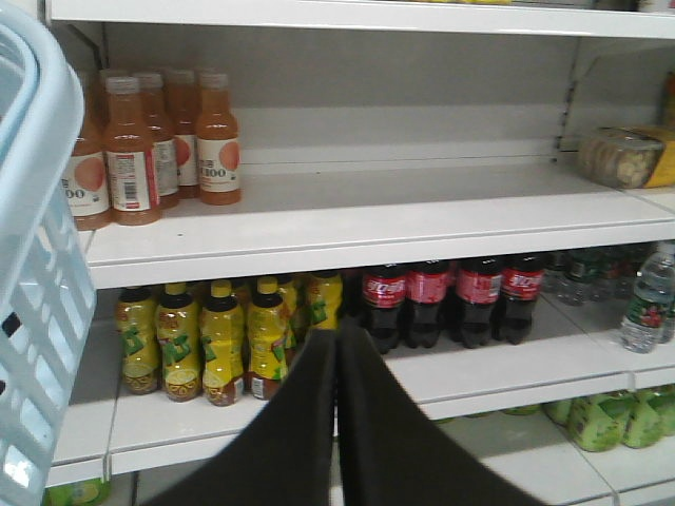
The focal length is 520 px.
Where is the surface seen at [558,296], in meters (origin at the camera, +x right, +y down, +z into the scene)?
(0.507, 0.135, 1.183)

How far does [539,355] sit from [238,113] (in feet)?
2.347

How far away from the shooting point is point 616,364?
0.974 meters

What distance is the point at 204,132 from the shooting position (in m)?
0.783

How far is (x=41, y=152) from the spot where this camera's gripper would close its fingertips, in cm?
10.2

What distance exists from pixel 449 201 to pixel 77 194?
1.849ft

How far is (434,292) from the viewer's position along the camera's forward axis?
0.935 metres

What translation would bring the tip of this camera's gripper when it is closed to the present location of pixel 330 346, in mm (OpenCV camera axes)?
(-1, -8, -16)

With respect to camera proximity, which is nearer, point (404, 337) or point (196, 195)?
point (196, 195)

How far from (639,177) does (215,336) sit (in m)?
0.798

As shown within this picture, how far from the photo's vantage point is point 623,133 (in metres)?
0.983

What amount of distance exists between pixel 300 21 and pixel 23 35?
1.408 ft

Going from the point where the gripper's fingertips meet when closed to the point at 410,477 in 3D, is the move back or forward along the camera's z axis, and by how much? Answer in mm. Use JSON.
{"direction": "back", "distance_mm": 57}

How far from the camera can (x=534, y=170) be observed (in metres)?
1.069

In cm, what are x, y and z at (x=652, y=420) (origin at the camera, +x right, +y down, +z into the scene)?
(65.8, 37.9, 108.3)

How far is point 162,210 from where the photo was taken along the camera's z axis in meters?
0.791

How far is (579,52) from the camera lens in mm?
1048

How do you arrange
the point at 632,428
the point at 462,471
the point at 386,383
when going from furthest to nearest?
the point at 632,428, the point at 386,383, the point at 462,471

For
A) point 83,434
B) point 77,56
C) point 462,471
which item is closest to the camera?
point 462,471

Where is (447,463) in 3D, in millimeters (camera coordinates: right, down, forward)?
(15, 29, 67)

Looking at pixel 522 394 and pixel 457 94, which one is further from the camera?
pixel 457 94

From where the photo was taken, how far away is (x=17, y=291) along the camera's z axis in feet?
0.595

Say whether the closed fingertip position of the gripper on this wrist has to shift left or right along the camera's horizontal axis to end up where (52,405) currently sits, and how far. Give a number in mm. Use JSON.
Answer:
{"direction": "left", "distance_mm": 109}

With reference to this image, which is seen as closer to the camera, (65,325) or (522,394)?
(65,325)

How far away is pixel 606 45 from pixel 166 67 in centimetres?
83.9

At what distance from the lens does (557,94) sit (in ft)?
3.540

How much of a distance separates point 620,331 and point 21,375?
1.088 metres
